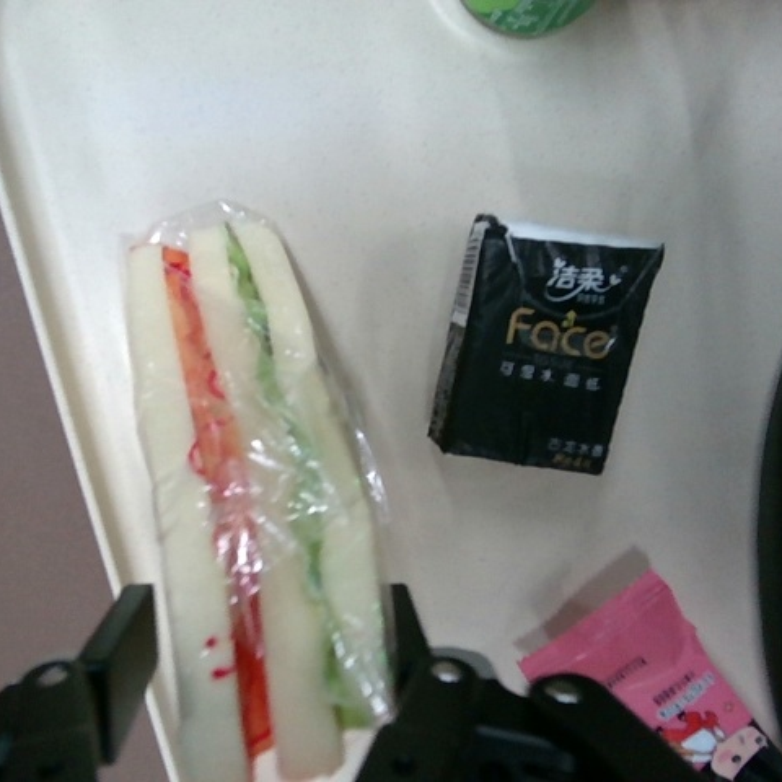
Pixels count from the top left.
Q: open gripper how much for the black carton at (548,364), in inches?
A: I'd say 2.1 in.
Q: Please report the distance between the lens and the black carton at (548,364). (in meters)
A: 0.178 m, roughly.
